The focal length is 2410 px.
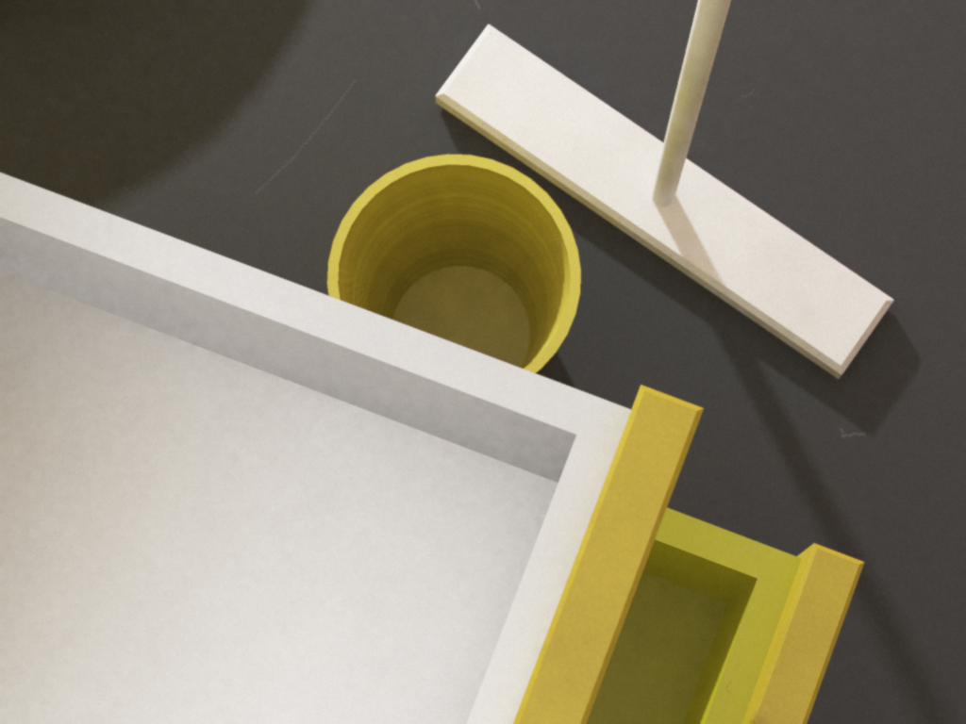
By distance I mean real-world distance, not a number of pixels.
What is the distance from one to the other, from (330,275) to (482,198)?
5.8 centimetres

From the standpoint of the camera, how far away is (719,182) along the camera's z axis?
2.562 ft

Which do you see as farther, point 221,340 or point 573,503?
point 221,340

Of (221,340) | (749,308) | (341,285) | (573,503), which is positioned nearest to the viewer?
(573,503)

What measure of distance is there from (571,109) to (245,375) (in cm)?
27.8

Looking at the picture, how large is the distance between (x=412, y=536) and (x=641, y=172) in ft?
0.92

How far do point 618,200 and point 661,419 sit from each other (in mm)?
354

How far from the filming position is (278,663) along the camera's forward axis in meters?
0.52

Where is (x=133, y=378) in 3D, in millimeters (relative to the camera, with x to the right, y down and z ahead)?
(-77, 4, 533)

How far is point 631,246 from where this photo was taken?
0.79 metres

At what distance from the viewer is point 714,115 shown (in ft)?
2.61

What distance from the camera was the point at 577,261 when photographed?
0.69 m

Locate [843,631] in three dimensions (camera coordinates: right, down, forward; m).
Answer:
(0.115, 0.086, 0.766)

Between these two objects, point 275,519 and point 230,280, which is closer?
point 230,280

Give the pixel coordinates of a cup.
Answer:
[462, 257]

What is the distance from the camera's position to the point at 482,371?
1.480 ft

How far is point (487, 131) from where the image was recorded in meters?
0.79

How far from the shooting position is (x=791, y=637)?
0.54m
